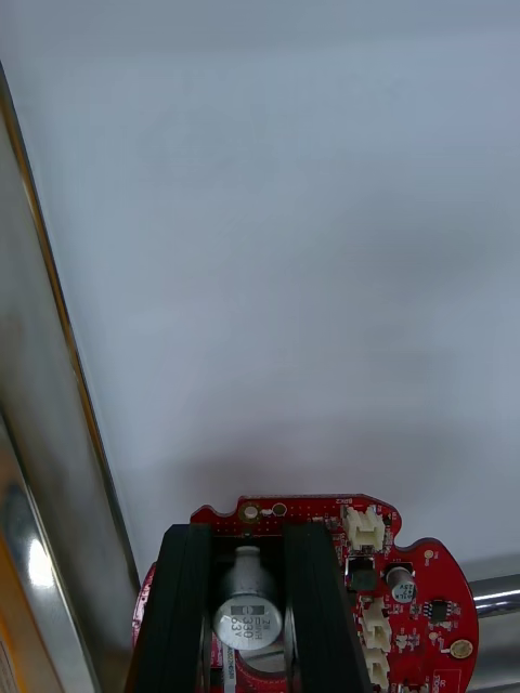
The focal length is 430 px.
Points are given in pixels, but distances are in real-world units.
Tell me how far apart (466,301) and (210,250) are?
0.079 meters

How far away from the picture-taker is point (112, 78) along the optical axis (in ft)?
0.348

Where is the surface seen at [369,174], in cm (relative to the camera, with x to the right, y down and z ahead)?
(3.3, -4.5, 11.7)

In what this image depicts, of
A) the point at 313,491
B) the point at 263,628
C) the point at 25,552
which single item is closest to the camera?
the point at 263,628

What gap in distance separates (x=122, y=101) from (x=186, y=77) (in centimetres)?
1.7

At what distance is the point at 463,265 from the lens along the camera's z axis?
0.415 feet

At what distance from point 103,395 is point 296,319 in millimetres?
64

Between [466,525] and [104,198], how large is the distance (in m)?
0.167

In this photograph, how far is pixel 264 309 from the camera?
0.415 feet

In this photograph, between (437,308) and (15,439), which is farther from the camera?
(437,308)

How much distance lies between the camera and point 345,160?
0.116 meters

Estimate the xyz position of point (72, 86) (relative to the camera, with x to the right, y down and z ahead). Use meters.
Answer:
(-0.045, -0.063, 0.106)

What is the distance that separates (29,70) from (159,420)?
101 millimetres

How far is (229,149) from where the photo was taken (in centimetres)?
11.3

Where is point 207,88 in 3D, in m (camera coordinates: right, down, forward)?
(-0.011, -0.064, 0.108)

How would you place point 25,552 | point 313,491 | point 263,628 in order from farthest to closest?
point 313,491, point 25,552, point 263,628

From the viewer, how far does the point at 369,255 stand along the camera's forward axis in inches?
4.88

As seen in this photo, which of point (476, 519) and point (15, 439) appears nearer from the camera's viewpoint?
point (15, 439)

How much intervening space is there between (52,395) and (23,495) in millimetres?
26

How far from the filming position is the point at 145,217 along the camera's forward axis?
117 mm

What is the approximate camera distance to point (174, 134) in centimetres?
11.1

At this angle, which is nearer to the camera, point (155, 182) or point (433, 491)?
point (155, 182)

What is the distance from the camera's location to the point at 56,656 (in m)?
0.126
